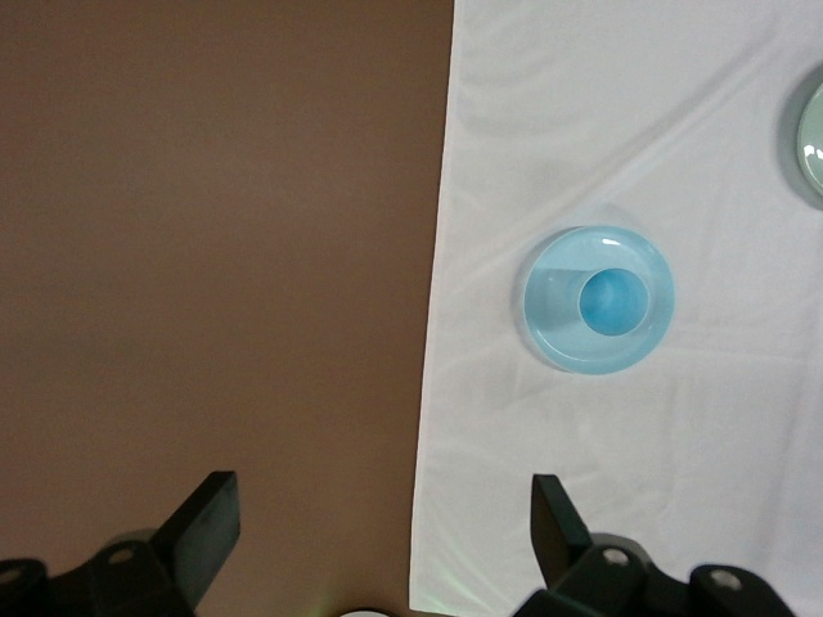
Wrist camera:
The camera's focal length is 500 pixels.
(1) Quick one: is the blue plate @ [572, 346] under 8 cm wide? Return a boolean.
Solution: false
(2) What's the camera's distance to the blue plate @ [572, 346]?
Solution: ~24.5 in
